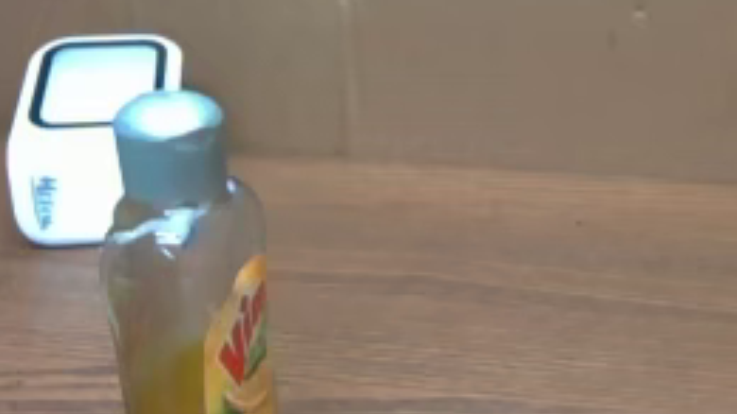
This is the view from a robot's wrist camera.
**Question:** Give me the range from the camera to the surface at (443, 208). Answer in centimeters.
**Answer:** About 58.2 cm.

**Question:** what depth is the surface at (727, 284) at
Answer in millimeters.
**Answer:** Maybe 485 mm.

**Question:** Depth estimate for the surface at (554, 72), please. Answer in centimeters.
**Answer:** The surface at (554, 72) sits about 59.6 cm away.

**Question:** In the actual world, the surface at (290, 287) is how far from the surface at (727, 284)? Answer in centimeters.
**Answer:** That's roughly 23.7 cm.

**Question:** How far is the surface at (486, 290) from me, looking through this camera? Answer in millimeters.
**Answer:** 490 mm from the camera.

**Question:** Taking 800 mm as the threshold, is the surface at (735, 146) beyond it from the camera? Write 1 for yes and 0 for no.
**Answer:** 0

